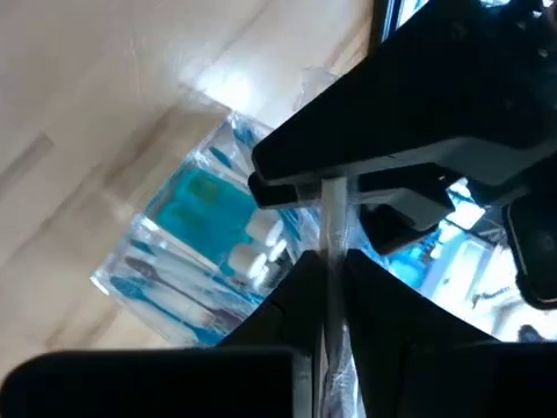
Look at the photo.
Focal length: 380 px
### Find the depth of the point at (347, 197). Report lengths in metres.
~0.101 metres

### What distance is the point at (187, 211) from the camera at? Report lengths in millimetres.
~289 millimetres

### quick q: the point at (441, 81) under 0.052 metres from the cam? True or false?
false

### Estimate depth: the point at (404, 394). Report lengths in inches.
~2.4 inches

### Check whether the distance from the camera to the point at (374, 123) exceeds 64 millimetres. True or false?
true

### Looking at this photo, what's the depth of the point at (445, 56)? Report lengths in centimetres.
~10.1 centimetres

